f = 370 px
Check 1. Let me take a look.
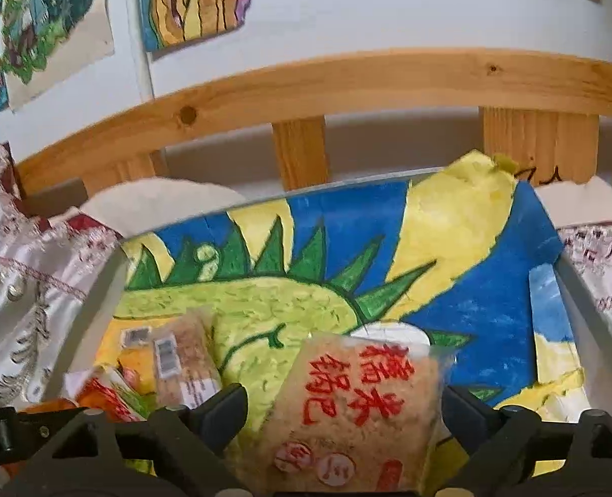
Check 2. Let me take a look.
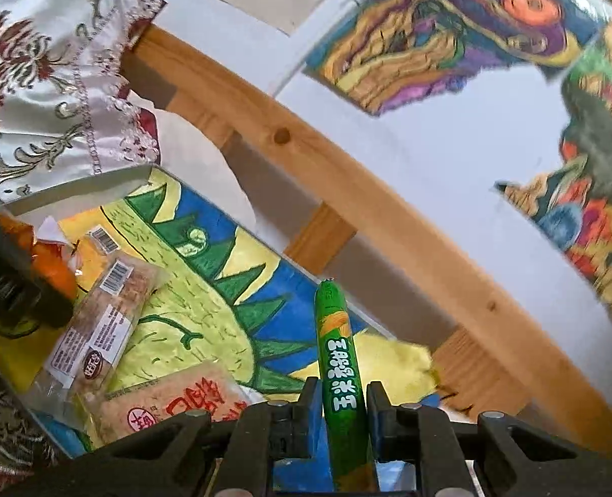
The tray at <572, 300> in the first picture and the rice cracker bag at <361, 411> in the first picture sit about 130 mm from each other.
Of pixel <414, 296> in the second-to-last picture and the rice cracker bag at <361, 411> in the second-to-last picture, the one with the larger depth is pixel <414, 296> in the second-to-last picture.
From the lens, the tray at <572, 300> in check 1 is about 167 mm away.
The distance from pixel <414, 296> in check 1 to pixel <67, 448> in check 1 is 208 mm.
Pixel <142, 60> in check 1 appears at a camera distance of 394 mm.
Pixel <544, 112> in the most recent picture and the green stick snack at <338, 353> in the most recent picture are 407 mm apart.
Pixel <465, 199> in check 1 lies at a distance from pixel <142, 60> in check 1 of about 399 mm.
